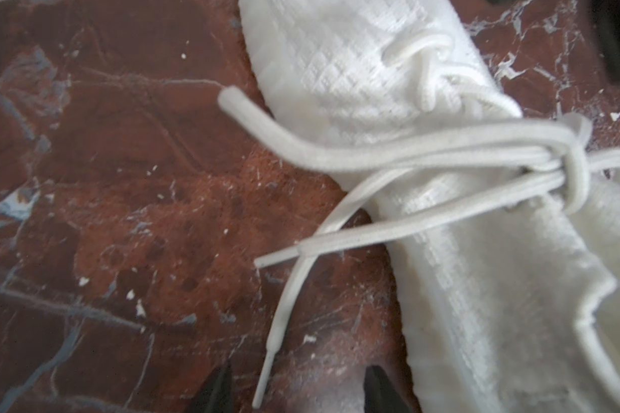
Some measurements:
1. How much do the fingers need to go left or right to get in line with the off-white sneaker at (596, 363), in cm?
Right 6.0 cm.
